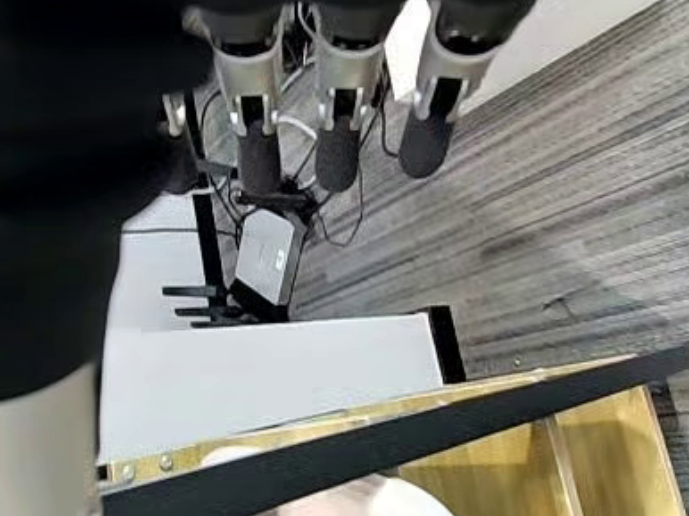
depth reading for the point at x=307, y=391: 665 mm
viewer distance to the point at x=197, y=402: 563 mm
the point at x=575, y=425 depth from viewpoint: 588 mm
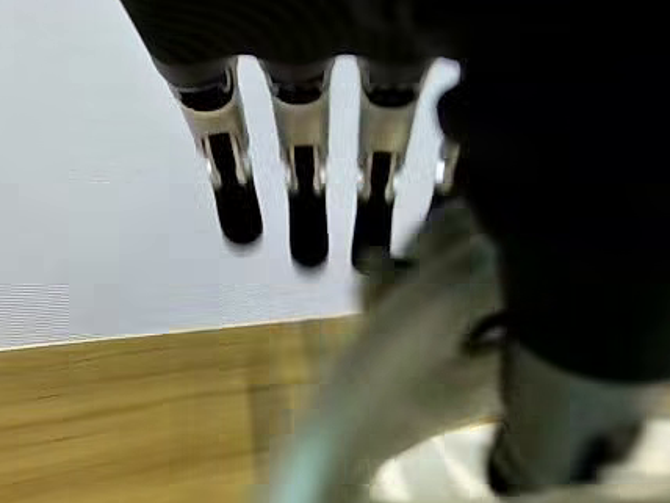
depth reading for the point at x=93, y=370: 83 mm
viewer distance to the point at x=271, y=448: 84 mm
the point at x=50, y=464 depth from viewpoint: 77 mm
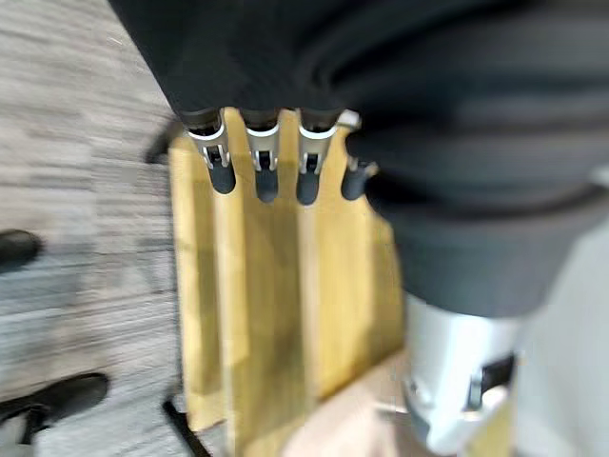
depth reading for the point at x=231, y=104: 72 mm
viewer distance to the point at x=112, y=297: 526 mm
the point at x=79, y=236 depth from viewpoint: 498 mm
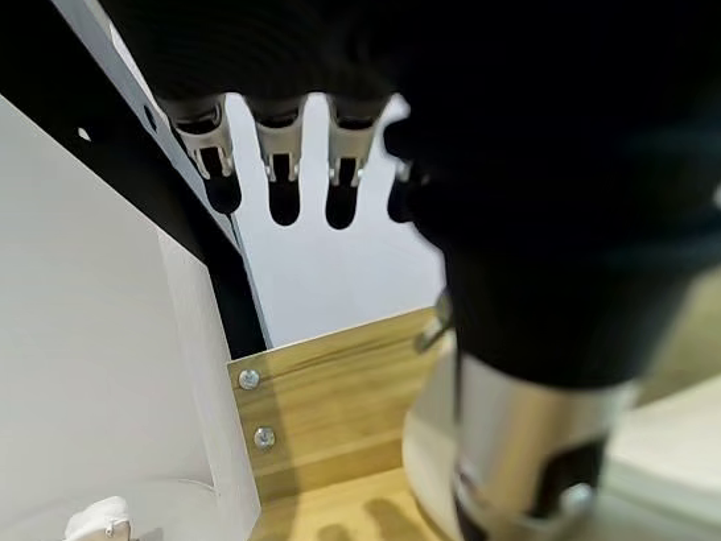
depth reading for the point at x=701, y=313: 169 mm
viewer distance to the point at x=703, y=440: 112 mm
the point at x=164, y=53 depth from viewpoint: 61 mm
